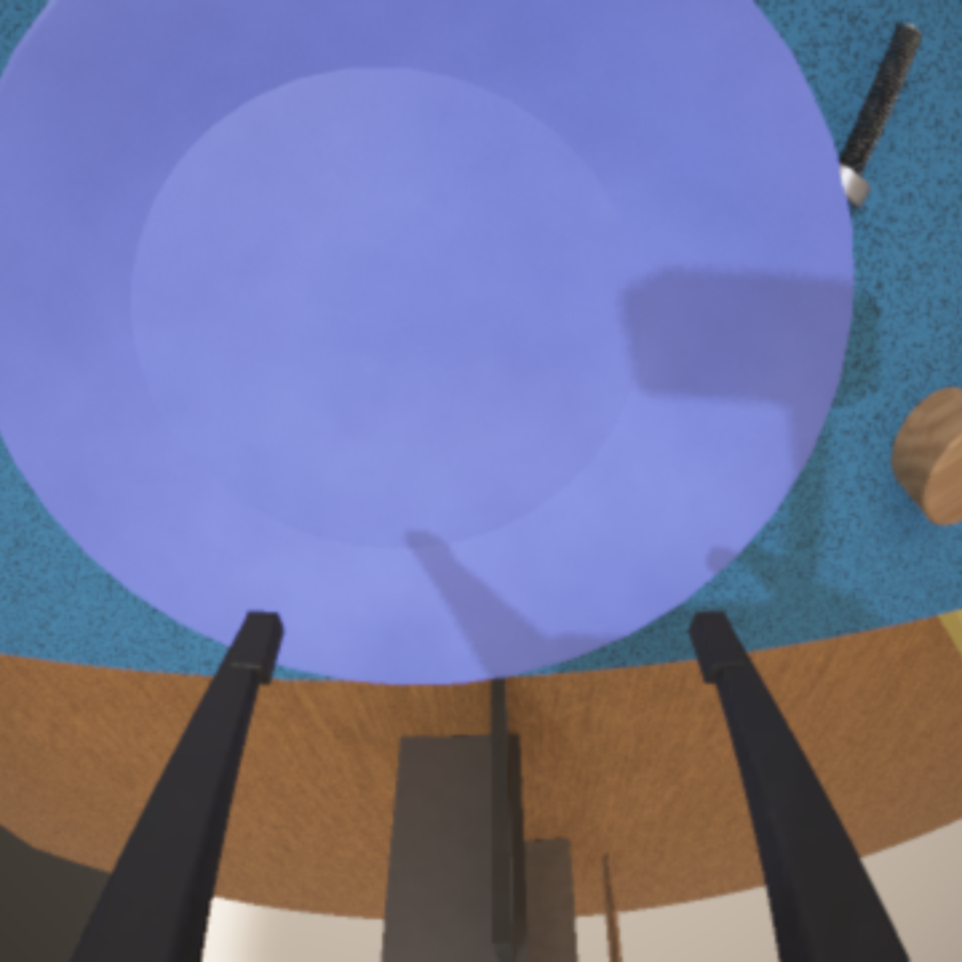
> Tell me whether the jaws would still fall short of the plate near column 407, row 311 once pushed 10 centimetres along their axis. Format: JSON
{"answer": false}
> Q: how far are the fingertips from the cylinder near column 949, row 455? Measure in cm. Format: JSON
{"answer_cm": 15.6}
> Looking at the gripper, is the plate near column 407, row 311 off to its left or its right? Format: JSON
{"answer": "left"}
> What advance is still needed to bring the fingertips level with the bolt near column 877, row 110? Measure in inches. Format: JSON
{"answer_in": 2.1}
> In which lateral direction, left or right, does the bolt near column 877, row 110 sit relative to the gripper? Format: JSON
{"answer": "right"}
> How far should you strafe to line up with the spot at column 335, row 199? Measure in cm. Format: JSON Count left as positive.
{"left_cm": 3.7}
